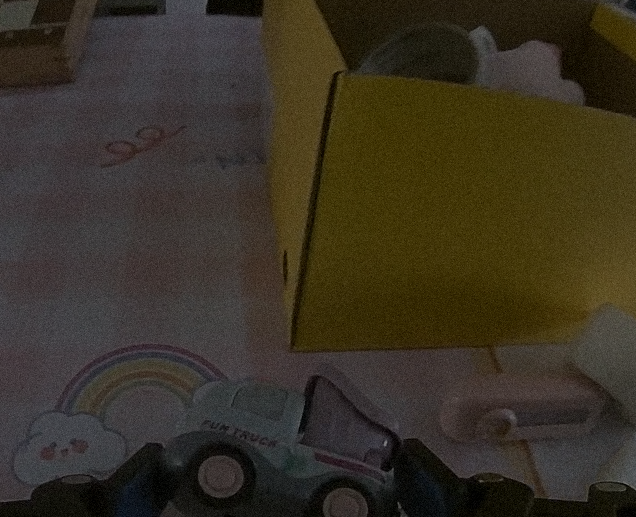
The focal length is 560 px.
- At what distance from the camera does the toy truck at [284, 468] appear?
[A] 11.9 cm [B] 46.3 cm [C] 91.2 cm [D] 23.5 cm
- A
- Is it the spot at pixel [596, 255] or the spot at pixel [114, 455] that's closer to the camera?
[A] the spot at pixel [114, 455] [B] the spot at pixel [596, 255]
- A
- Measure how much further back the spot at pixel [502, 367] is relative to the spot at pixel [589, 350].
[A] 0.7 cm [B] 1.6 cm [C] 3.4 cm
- C
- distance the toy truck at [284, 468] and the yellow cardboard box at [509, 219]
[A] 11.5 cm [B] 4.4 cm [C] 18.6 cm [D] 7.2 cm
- A
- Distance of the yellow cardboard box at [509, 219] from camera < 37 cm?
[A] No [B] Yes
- B
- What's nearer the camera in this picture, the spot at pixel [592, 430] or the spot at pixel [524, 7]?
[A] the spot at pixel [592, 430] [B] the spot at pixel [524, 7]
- A
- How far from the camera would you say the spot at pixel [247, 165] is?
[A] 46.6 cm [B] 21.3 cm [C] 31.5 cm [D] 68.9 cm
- C
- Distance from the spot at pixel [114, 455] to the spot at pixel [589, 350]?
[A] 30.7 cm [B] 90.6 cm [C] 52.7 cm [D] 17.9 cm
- D
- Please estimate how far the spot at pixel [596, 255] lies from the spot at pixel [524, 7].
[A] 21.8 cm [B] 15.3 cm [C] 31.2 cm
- A
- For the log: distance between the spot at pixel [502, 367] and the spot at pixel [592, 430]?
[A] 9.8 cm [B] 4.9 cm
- B
